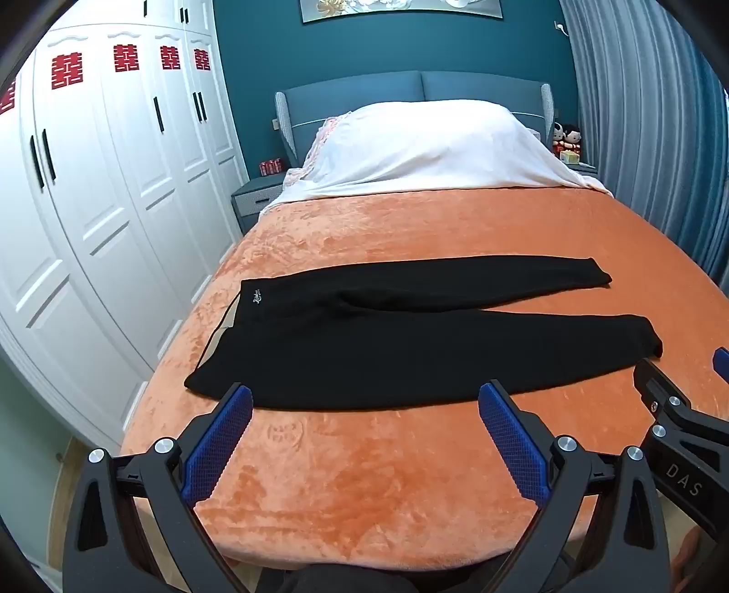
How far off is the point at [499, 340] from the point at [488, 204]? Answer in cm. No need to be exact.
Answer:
69 centimeters
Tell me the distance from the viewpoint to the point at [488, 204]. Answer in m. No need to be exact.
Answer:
0.92 meters
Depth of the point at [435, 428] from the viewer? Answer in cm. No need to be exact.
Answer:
34 centimeters
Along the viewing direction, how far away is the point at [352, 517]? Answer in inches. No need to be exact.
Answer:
10 inches
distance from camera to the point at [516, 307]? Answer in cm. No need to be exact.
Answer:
50 centimeters
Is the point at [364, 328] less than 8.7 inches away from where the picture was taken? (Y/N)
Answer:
N
